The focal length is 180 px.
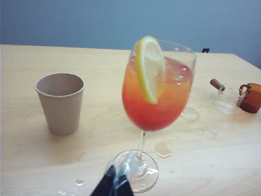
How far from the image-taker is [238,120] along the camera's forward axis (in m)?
0.455

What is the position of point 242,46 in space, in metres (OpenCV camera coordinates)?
(1.318, -0.636, 2.253)

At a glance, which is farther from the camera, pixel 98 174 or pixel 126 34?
pixel 126 34

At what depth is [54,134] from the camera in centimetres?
33.2

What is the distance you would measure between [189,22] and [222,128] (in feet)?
5.775

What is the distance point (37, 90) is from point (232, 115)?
43.6 cm

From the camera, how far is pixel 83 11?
1616 mm

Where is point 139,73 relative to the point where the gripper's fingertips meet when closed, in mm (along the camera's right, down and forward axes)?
(15, -60, 66)

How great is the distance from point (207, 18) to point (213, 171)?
1.986 m

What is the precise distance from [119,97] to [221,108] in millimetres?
267

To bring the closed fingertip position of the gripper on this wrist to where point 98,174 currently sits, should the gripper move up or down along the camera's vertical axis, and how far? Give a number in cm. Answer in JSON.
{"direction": "down", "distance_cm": 7.7}

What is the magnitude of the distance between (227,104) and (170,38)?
1.604 m

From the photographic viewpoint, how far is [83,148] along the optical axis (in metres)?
0.316

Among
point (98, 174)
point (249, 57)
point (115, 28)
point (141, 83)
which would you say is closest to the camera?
point (141, 83)

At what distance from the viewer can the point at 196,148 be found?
1.162ft

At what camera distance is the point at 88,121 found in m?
0.373

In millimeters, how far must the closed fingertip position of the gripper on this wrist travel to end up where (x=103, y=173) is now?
208

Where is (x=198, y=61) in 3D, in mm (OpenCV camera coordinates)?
(263, -151, 758)

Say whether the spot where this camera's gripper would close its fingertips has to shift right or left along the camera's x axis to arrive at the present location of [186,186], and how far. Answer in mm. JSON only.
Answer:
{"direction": "right", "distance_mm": 89}

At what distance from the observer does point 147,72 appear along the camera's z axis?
162 millimetres

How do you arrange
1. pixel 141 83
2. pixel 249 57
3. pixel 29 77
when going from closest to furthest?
pixel 141 83 → pixel 29 77 → pixel 249 57

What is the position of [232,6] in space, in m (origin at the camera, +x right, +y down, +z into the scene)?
(1.019, -0.955, 1.925)

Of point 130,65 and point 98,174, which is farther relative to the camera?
point 98,174

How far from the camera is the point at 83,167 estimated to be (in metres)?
0.287

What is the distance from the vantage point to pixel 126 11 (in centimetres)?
170.2

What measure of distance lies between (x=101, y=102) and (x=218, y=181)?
279mm

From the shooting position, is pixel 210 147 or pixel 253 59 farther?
pixel 253 59
